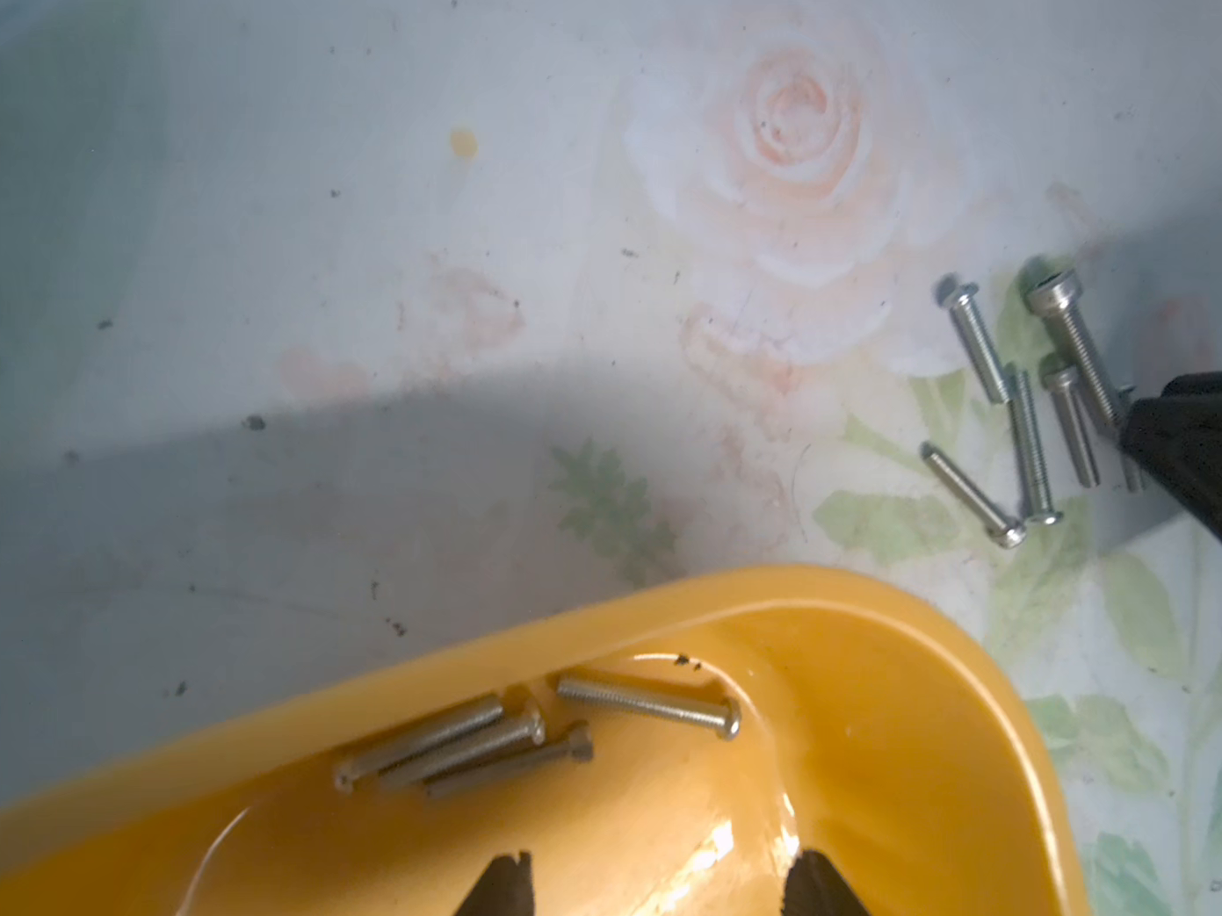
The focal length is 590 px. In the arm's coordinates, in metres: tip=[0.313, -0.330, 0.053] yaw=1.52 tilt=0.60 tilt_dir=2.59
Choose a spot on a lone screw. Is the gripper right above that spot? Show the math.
Lone screw: pixel (650, 708)
Where the gripper would land: (603, 777)
Offset right in the image ≈ 0.010 m
Offset up in the image ≈ 0.015 m
Image right, in the arm's axes = (cos(yaw), sin(yaw)) = (cos(1.52), sin(1.52)) = (0.051, 0.999)
Image up, in the arm's axes = (-sin(yaw), cos(yaw)) = (-0.999, 0.051)
Move = offset right × image right + offset up × image up = 0.010 × (0.051, 0.999) + 0.015 × (-0.999, 0.051) = (-0.014, 0.011) m
New position = tip + move = (0.313, -0.330) + (-0.014, 0.011) = (0.299, -0.319) m
Length of the move = √((-0.014)² + 0.011²) = 0.018 m
Lined up (within 0.02 m)? 0.018 < 0.02, so yes
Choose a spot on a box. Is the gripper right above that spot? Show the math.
Box: pixel (927, 657)
Where the gripper would land: (603, 777)
Offset right in the image ≈ 0.039 m
Offset up in the image ≈ 0.031 m
Image right, in the arm's axes = (cos(yaw), sin(yaw)) = (cos(1.52), sin(1.52)) = (0.051, 0.999)
Image up, in the arm's axes = (-sin(yaw), cos(yaw)) = (-0.999, 0.051)
Move = offset right × image right + offset up × image up = 0.039 × (0.051, 0.999) + 0.031 × (-0.999, 0.051) = (-0.029, 0.041) m
New position = tip + move = (0.313, -0.330) + (-0.029, 0.041) = (0.284, -0.289) m
Length of the move = √((-0.029)² + 0.041²) = 0.050 m
Lined up (within 0.02 m)? 0.050 ≥ 0.02, so no
